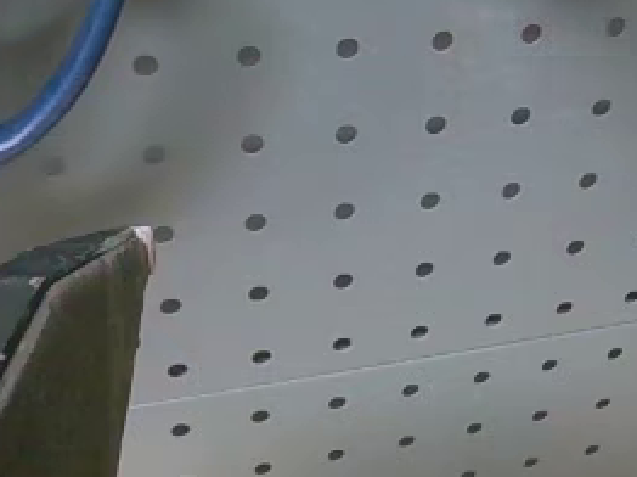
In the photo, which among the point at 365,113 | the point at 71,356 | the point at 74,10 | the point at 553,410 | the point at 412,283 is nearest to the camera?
the point at 71,356

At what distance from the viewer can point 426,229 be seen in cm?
26.6

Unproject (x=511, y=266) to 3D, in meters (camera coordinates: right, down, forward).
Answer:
(0.057, 0.008, 0.282)

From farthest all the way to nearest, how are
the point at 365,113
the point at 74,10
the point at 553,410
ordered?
the point at 553,410 → the point at 365,113 → the point at 74,10

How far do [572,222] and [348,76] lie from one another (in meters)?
0.087

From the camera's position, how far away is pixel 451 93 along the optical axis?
0.242 m

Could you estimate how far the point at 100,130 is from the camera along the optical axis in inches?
8.95

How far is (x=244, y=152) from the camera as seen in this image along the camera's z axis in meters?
0.239

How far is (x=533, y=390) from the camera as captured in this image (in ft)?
1.042

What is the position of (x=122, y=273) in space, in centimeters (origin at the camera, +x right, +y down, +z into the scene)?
(-2.0, 0.4, 10.1)

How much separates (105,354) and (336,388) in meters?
0.207

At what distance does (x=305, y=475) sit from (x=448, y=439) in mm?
49

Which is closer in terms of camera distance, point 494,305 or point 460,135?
point 460,135

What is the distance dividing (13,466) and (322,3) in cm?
16.4

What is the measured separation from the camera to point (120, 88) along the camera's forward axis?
0.222 meters

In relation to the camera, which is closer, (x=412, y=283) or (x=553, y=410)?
(x=412, y=283)

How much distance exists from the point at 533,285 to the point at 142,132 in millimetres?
128

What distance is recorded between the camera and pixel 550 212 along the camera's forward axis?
27.2 centimetres

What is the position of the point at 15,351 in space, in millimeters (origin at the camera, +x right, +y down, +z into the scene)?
(-23, 9, 77)

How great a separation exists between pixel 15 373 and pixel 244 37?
0.514ft

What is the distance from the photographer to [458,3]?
22.7 centimetres

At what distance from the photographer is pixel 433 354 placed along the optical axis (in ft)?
0.976

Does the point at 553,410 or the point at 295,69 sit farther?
the point at 553,410
